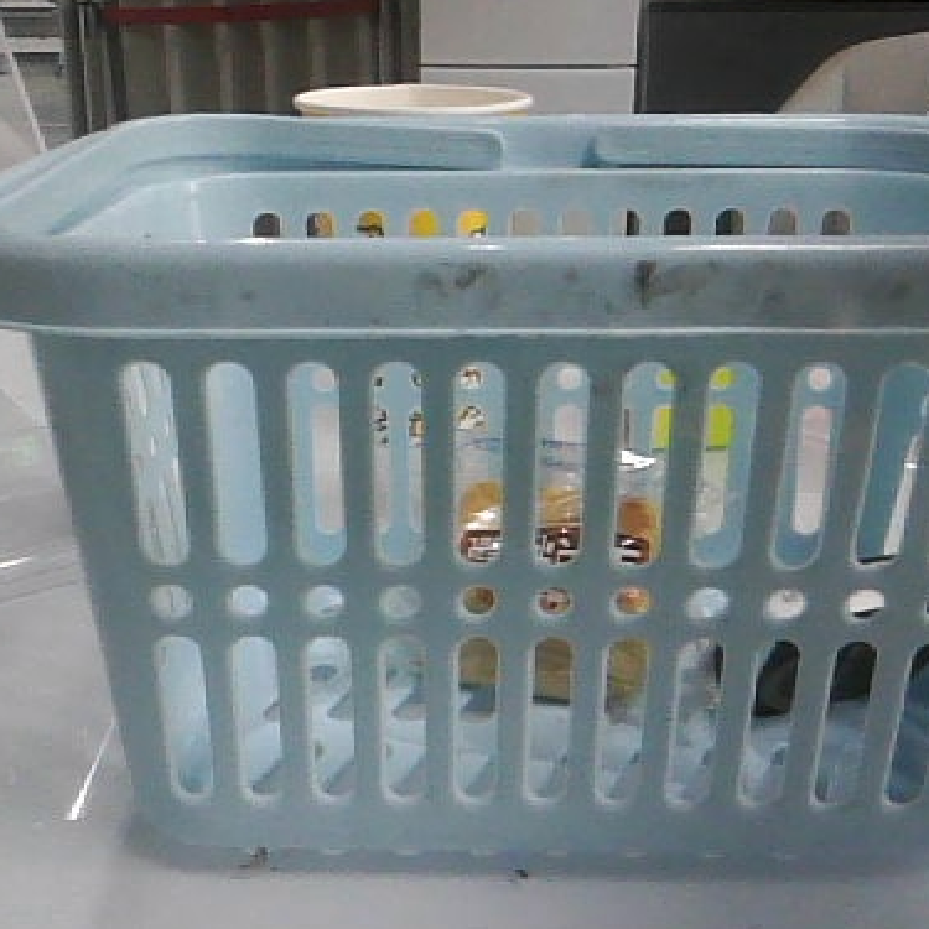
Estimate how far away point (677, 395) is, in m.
0.275
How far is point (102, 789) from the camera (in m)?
0.383
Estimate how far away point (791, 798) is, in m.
0.329
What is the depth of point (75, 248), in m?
0.246
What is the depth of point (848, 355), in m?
0.271
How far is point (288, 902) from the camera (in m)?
0.336
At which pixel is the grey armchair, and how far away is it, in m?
(905, 70), 1.628 m
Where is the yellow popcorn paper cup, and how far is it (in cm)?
(405, 100), 68.0 cm
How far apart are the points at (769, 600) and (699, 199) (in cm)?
20.4
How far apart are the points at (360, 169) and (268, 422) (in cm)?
20.2
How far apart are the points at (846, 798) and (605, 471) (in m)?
0.120
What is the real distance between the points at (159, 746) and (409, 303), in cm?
14.9
